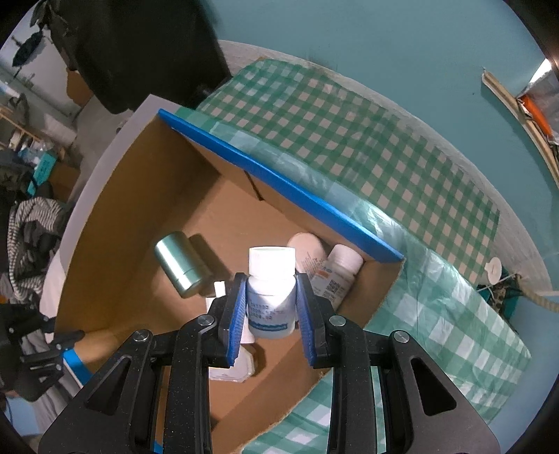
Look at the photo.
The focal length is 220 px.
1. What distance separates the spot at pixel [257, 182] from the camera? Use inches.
6.9 inches
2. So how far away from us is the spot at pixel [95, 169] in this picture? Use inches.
11.8 inches
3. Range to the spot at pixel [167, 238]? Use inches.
8.1 inches
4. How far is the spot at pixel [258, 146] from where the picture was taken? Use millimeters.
255 millimeters
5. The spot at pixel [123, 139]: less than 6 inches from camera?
No
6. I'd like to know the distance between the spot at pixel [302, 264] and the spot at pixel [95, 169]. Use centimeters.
40.4 centimeters
